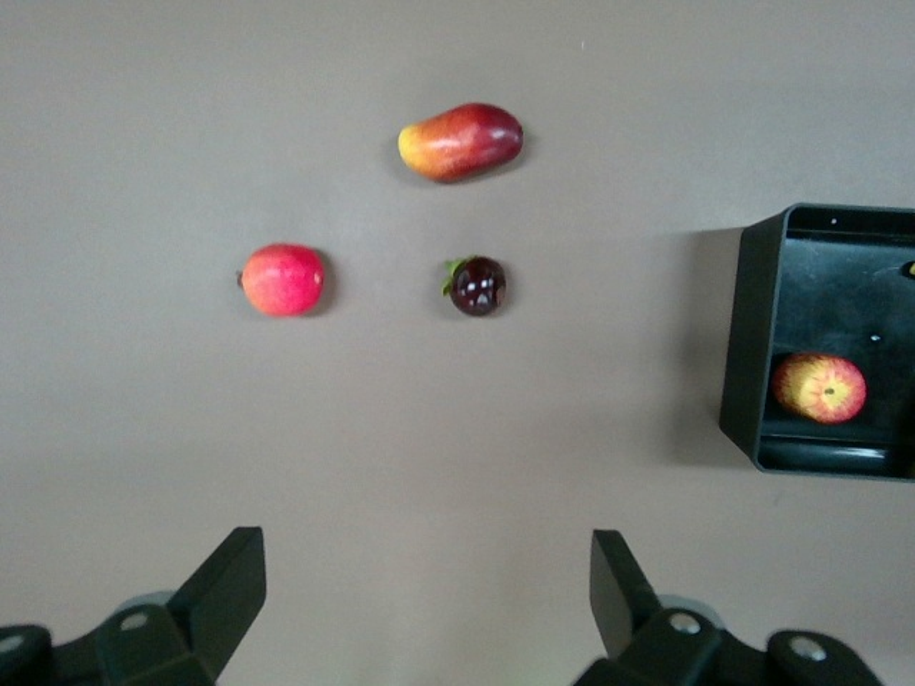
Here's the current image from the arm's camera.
from the camera's view, the box at column 824, row 285 is, relative to the small dark fruit at column 475, row 285, on the right.
To reach the box at column 824, row 285, the long red-yellow fruit at column 475, row 136 would have to move horizontally in the image, toward the right.
Toward the small dark fruit at column 475, row 285, the long red-yellow fruit at column 475, row 136 must move in the image in this vertical direction: down.
For the long red-yellow fruit at column 475, row 136 versus the box at column 824, row 285 in the camera frame, the vertical direction is up.
